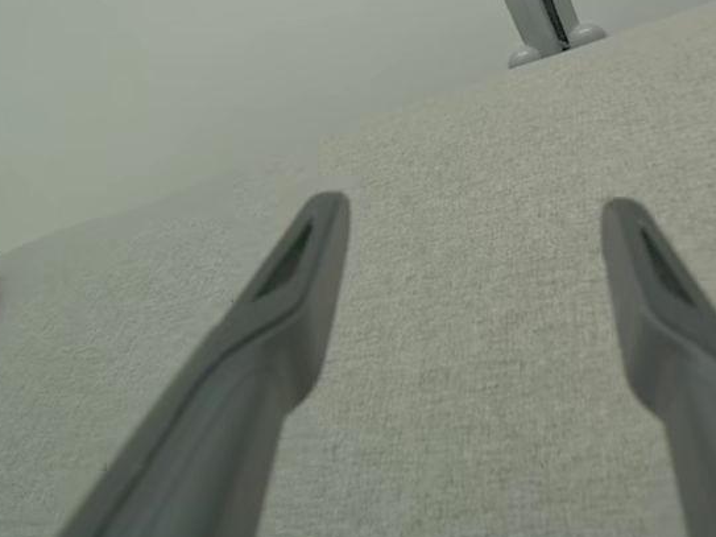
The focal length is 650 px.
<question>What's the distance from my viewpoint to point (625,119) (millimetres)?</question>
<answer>277 mm.</answer>
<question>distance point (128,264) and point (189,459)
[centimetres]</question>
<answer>40.0 cm.</answer>
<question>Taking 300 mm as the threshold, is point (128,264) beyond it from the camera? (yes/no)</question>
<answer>Yes.</answer>
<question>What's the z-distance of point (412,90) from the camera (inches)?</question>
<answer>28.6 in.</answer>
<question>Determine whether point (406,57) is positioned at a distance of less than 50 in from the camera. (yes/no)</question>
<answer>Yes.</answer>
